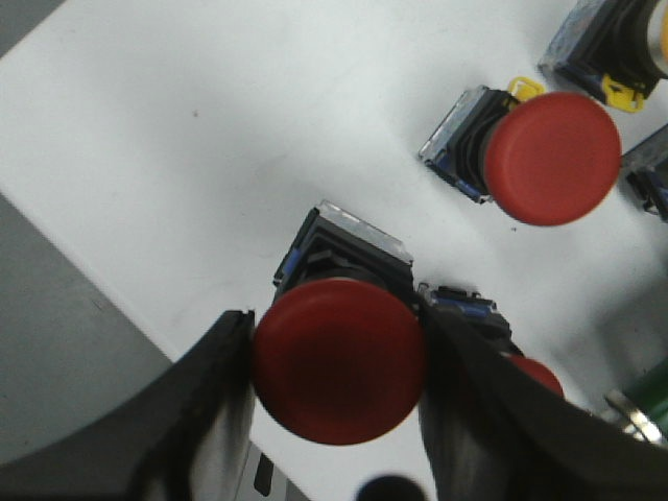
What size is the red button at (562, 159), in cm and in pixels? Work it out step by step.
Actual span ≈ 3.8 cm
Endpoints: (485, 159), (620, 159)
Span in the image = 620 - 485 = 135 px
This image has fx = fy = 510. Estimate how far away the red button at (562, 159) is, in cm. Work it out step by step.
Distance = focal length × actual span / span in the image = 510 × 3.8 / 135 = 14.4 cm
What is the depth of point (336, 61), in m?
0.207
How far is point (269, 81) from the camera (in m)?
0.207
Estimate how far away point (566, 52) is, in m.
0.192
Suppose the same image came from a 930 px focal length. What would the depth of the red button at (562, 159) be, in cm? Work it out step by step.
Distance = focal length × actual span / span in the image = 930 × 3.8 / 135 = 26.2 cm
